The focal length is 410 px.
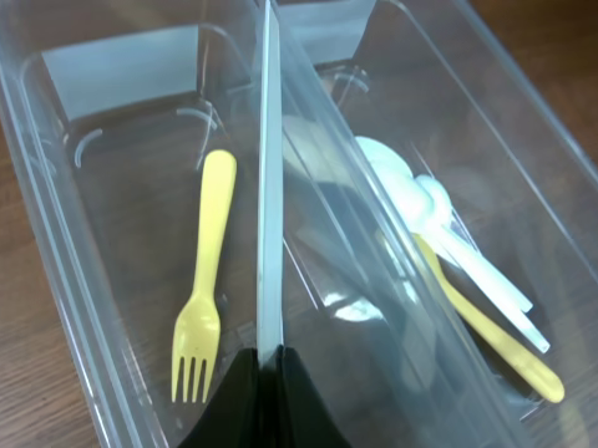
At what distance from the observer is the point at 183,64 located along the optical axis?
0.861 feet

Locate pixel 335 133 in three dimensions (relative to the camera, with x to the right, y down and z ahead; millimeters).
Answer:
(17, -44, 197)

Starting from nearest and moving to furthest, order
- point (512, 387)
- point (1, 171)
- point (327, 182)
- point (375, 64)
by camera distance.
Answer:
point (327, 182) < point (1, 171) < point (512, 387) < point (375, 64)

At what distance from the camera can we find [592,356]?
0.302 m

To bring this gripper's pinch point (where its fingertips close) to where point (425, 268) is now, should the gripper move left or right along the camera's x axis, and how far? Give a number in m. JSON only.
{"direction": "right", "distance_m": 0.060}

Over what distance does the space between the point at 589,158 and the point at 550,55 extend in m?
0.128

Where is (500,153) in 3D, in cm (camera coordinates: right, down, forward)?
(13.6, -4.8, 28.3)

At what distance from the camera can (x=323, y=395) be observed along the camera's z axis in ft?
0.798

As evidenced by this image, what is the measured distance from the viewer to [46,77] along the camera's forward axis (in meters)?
0.218

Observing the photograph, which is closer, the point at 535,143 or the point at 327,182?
the point at 327,182

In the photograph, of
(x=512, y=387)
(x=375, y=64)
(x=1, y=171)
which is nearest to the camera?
(x=1, y=171)

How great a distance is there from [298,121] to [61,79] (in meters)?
0.142

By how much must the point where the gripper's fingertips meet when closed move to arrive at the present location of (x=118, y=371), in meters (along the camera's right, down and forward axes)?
(-0.093, 0.048, 0.123)

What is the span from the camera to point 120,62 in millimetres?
237

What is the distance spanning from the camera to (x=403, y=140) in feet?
1.111

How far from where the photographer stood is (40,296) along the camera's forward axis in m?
0.221

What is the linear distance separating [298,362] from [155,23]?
21.8 centimetres

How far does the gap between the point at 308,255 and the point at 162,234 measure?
0.314 ft

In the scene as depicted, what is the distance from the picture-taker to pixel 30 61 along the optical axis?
19.9 centimetres

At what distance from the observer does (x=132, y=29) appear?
222 millimetres

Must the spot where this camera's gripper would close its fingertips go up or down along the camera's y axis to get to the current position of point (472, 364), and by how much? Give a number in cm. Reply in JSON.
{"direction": "down", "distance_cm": 2.1}

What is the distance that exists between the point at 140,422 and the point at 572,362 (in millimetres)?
291

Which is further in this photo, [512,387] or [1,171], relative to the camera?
[512,387]

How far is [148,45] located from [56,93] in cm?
6.3

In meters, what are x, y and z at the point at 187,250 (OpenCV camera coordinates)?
(-0.072, 0.017, 0.255)

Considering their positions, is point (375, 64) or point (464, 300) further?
point (375, 64)

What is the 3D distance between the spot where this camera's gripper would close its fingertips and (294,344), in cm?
15.9
